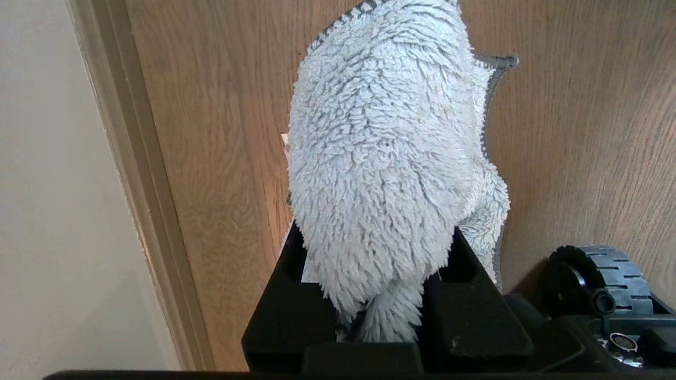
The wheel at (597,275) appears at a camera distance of 43.2 centimeters.
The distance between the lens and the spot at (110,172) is 39.9 centimeters.
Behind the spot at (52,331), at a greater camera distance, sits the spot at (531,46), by 9.2 centimeters.
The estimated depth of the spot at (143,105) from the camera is 43.6 centimeters.
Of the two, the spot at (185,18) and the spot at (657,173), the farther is the spot at (657,173).
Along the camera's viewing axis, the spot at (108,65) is 37.5 centimeters out.
